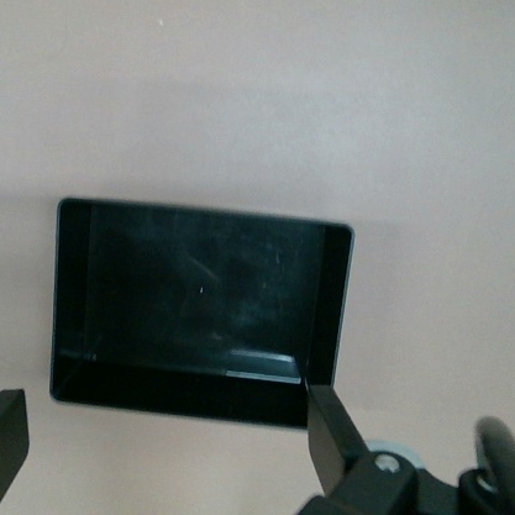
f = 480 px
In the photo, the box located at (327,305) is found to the right of the gripper.
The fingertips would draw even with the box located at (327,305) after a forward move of 40 centimeters.
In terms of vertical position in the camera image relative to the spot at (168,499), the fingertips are further up.
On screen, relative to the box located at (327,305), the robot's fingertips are lower.
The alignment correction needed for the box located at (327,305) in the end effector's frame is 17 centimeters right and 9 centimeters down.
